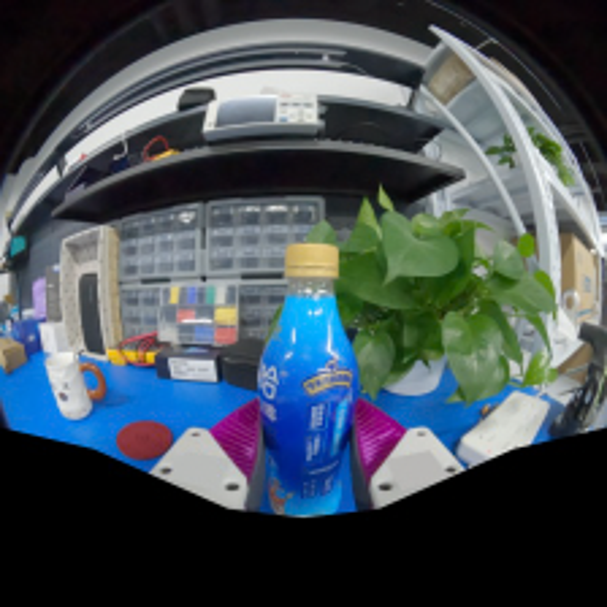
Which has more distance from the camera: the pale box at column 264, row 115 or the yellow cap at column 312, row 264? The pale box is the farther one.
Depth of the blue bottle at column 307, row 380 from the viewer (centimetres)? About 9.4cm.
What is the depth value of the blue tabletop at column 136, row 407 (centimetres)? I'd say 28.3cm.
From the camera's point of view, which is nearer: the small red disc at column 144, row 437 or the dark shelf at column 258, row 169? The small red disc.
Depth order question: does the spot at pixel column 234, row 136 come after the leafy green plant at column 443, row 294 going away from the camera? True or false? true
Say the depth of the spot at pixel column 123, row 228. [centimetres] Somewhere near 48.6cm.
